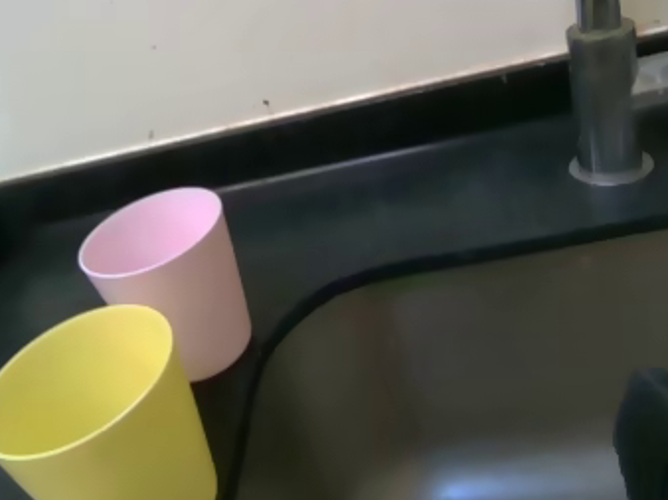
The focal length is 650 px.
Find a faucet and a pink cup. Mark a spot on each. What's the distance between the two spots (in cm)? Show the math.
Faucet: at (625, 83), depth ≈ 37.9 cm
Pink cup: at (151, 244), depth ≈ 36.0 cm
Offset across the image ≈ 28.9 cm
Depth offset = 37.9 - 36.0 = 1.9 cm
Distance = √(offset across the image² + depth offset²) = √(28.9² + 1.9²) = 29.0 cm
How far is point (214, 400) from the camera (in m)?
0.33
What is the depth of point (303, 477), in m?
0.35
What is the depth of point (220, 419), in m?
0.32
